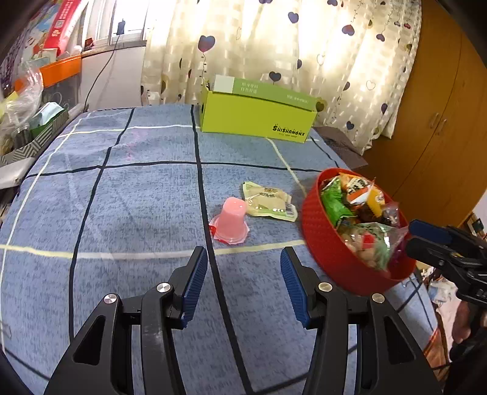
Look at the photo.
<question>Depth comparison between the pink jelly cup near column 230, row 227 and the lime-green box near column 227, row 111: which is farther?</question>
<answer>lime-green box</answer>
<question>what length is the pale green snack packet near column 264, row 202
Report lengths in millimeters. Leave out the unit.</question>
<answer>69</answer>
<question>Which is closer to where the photo was taken from, the pale green snack packet near column 264, row 202 or the red basket near column 340, row 263?</question>
<answer>red basket</answer>
<question>What distance is there between the red basket near column 340, row 263 and the pink jelly cup near column 230, row 227? Report lengths in millimeters. Leave out the unit.</question>
<answer>132</answer>
